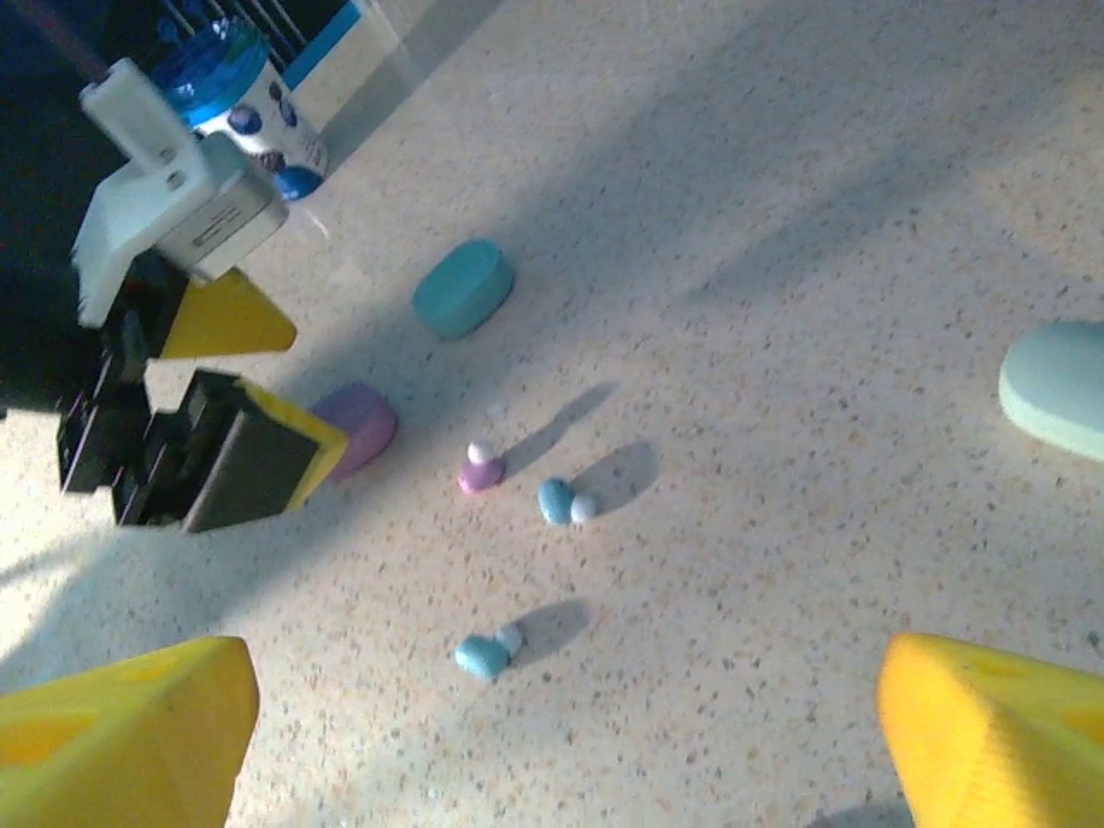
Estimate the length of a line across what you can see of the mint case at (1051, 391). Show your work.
Actual size ≈ 4.2 cm
Endpoints: (1051, 323), (1051, 444)
Size in pixels = 444 − 323 = 121 px
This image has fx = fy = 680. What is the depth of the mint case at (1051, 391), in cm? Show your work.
Depth = focal length × actual size / size in pixels = 680 × 4.2 / 121 = 23.6 cm
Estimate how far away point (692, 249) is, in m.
0.349
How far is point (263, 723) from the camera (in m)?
0.307
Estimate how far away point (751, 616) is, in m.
0.247
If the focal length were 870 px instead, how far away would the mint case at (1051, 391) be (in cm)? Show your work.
Depth = focal length × actual size / size in pixels = 870 × 4.2 / 121 = 30.2 cm
